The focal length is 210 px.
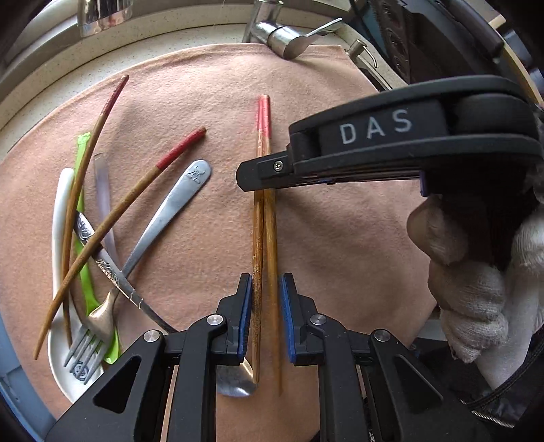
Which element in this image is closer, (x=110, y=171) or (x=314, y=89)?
(x=110, y=171)

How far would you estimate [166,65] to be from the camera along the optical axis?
0.456ft

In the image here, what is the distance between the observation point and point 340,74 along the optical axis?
0.212 metres

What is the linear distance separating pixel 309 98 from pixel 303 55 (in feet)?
0.323

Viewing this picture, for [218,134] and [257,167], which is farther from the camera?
[218,134]

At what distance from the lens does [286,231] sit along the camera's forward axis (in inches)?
5.58

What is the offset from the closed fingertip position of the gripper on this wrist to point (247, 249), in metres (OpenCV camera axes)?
(-0.013, -0.020, 0.001)

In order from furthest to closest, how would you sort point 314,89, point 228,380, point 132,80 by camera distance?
point 314,89, point 132,80, point 228,380

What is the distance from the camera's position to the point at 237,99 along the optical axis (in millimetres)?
154

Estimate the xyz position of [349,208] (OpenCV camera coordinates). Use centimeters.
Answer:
(6.6, -1.5, 16.1)

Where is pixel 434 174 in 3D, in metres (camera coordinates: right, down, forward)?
(0.068, -0.021, 0.064)

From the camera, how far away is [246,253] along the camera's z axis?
0.131 meters

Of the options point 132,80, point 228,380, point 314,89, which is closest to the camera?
point 228,380

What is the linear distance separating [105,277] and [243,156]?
0.416 ft

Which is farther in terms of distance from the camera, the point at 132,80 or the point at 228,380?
the point at 132,80

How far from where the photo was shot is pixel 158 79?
13.7cm

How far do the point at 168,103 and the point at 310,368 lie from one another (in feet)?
0.768

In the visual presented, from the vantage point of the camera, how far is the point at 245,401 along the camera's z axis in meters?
0.108

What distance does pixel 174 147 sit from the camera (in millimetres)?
123

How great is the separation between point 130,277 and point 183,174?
75 mm

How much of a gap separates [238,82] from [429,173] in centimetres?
17.5

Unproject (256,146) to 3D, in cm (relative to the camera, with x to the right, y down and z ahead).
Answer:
(-0.9, -6.0, 14.9)

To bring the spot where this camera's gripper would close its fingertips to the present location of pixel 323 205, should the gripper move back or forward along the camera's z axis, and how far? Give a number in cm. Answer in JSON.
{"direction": "forward", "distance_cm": 2.4}

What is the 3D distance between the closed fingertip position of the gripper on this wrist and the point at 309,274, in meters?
0.030

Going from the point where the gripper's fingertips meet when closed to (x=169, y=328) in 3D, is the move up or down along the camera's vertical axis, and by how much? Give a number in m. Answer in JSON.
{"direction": "down", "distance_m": 0.028}

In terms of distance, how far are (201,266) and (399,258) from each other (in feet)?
0.569

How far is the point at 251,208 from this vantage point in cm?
13.8
